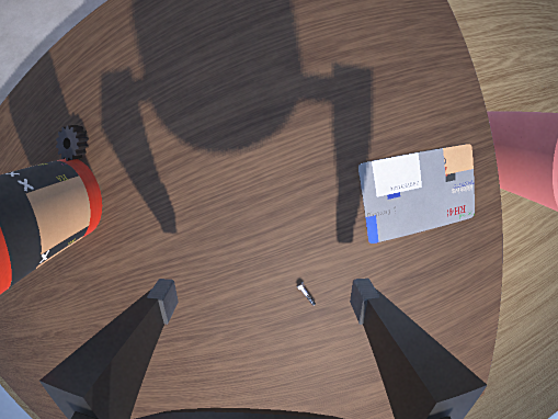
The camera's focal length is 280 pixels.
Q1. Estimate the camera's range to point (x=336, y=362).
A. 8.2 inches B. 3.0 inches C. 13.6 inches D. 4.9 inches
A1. A

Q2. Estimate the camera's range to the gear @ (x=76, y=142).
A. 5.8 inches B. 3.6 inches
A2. A

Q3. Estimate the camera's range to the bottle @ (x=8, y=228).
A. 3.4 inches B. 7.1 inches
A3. A

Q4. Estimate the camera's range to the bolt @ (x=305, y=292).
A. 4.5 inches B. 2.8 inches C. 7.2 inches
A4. C

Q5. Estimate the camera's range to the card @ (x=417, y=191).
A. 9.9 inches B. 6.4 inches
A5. B

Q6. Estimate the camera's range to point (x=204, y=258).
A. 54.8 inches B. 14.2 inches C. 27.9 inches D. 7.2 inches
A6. D

